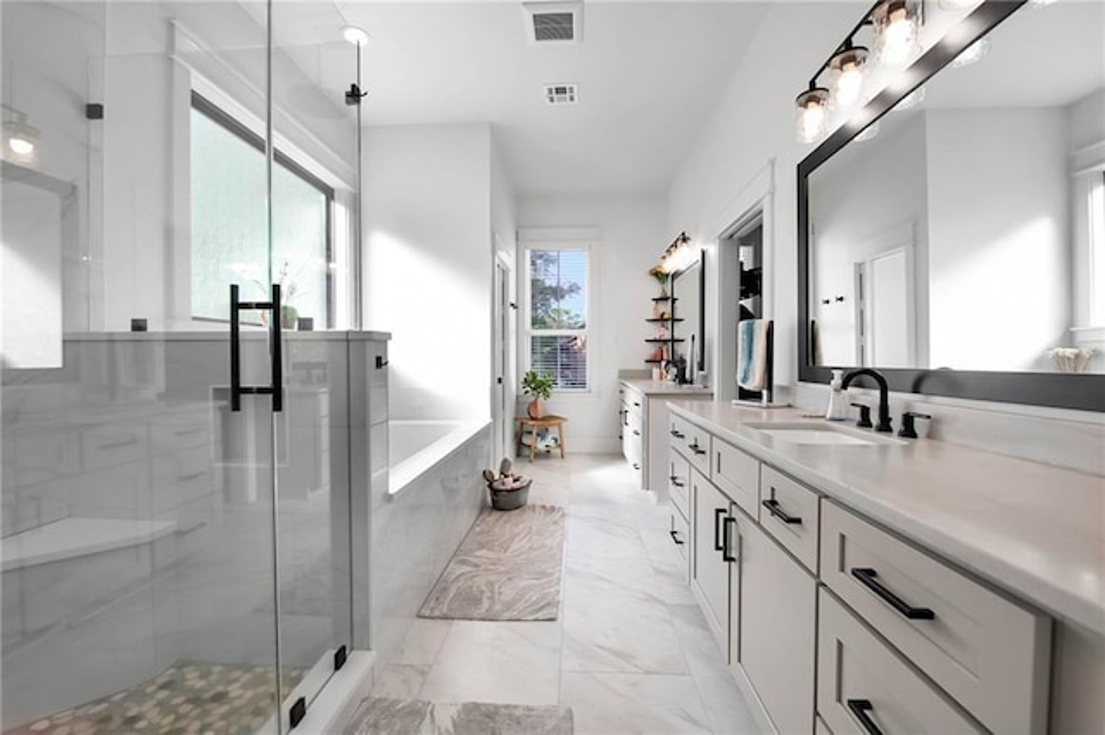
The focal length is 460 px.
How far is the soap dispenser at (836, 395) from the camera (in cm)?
165.8
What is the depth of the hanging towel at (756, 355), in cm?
240.0
